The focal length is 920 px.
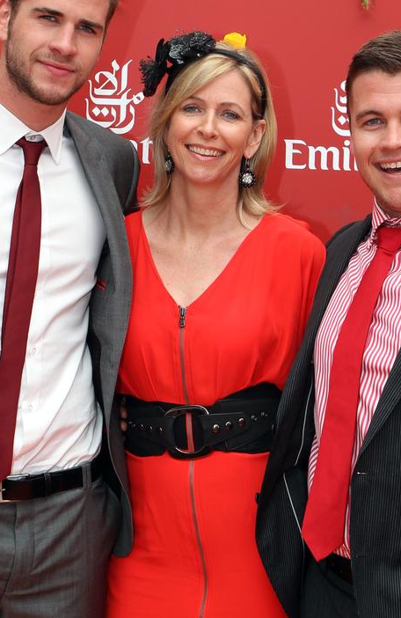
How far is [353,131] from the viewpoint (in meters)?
2.09

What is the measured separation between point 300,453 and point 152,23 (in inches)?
55.2

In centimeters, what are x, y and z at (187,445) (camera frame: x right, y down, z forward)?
(-3, 34, 226)

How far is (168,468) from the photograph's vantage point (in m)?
2.26

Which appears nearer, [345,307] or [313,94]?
[345,307]

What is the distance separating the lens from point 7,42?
2.27m

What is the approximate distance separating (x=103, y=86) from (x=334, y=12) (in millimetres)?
733

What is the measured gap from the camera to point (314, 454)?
7.00ft

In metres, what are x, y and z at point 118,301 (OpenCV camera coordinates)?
(-0.20, -0.02, 2.29)

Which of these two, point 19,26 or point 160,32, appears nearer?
point 19,26

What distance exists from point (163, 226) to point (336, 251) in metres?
0.51

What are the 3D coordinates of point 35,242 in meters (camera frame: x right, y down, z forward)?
(-0.38, -0.15, 2.16)

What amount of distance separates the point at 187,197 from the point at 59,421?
70cm

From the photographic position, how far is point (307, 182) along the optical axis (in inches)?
113

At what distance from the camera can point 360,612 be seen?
6.19 feet

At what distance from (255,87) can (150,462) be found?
1021 mm

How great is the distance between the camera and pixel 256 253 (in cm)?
240

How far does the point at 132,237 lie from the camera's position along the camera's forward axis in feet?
8.15

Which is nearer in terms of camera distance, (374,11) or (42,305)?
(42,305)

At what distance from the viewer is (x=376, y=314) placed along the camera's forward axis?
6.45 ft

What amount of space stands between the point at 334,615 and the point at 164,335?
2.55 feet
